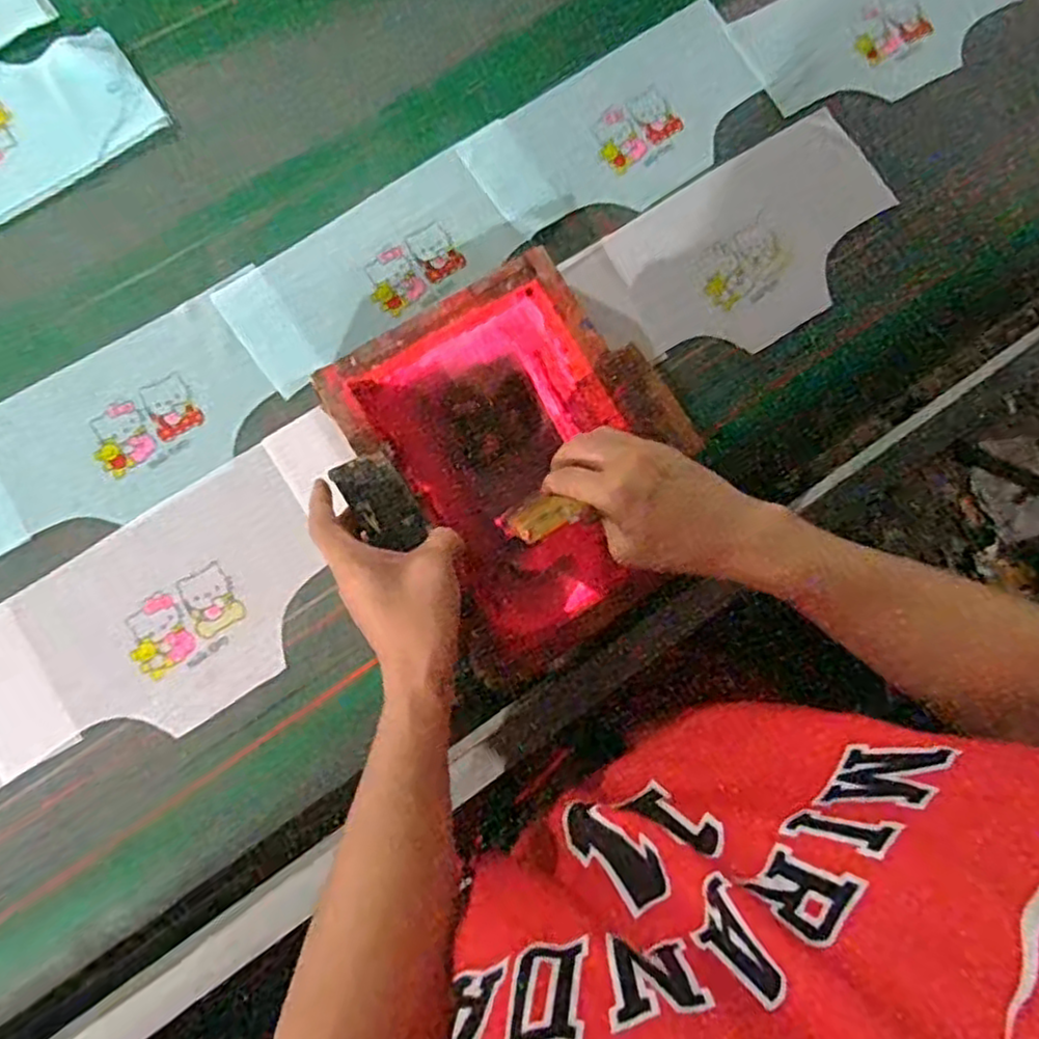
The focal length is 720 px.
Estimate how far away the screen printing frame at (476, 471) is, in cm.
54.7
